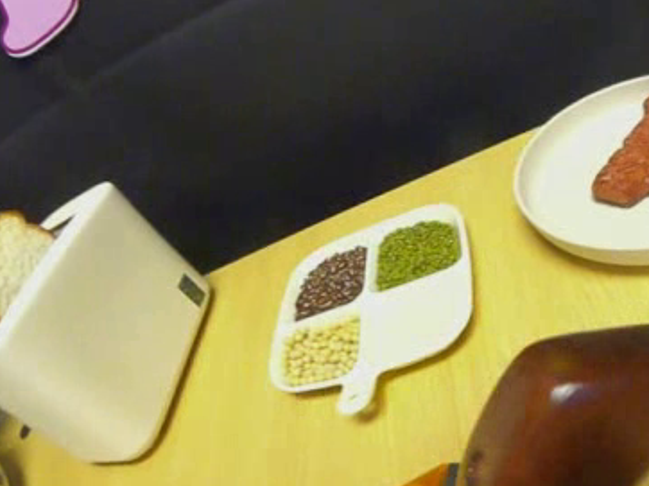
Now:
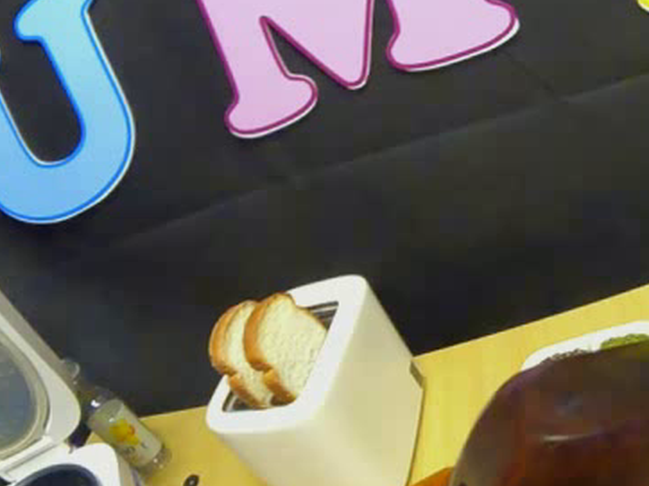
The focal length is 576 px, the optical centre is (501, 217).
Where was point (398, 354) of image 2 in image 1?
[162, 267]
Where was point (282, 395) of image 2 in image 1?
out of view
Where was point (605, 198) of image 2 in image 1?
[418, 64]
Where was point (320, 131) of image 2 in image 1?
[92, 36]
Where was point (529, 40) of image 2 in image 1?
out of view
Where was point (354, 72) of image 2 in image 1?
out of view
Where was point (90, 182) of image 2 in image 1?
out of view
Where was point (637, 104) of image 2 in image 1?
out of view
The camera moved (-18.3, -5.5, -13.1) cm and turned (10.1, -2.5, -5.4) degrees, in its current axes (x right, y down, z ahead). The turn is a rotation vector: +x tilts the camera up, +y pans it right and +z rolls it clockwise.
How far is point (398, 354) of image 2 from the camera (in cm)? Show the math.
In image 1: (162, 267)
Lens distortion: too large to triangulate
Estimated depth ≈ 55.5 cm
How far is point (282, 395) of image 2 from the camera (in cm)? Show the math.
In image 1: out of view, so can't triangulate
Estimated depth ≈ 41.2 cm
